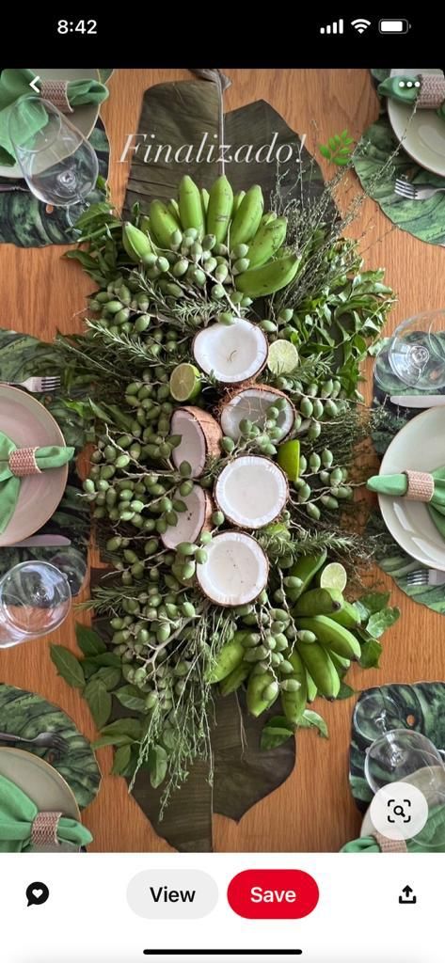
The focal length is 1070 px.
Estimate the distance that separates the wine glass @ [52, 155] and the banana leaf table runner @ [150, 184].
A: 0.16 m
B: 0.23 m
A

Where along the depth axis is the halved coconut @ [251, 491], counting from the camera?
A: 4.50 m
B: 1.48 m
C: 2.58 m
B

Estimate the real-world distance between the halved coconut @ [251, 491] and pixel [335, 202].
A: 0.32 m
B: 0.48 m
B

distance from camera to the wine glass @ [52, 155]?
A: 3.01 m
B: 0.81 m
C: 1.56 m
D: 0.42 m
C

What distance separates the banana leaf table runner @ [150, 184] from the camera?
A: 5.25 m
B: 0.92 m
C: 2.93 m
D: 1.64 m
D

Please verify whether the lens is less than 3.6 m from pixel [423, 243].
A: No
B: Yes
B

